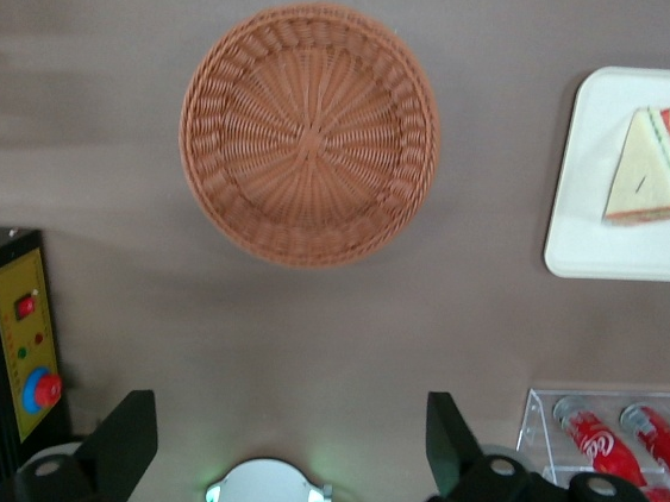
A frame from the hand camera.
I'd like the distance from the camera to point (628, 41). Answer: 21.4 inches.
The sandwich at (655, 167) — depth? If it isn't there, say 'None'. Answer: 20.8 inches.
Tell me the distance from the camera to point (300, 1). Answer: 20.5 inches.
Find the black control box and give the pixel. If it isn't there, say 'None'. Answer: (17, 340)
what depth is the reddish-brown wicker basket at (311, 133) at
If it isn't there, say 'None'. Answer: 21.9 inches.
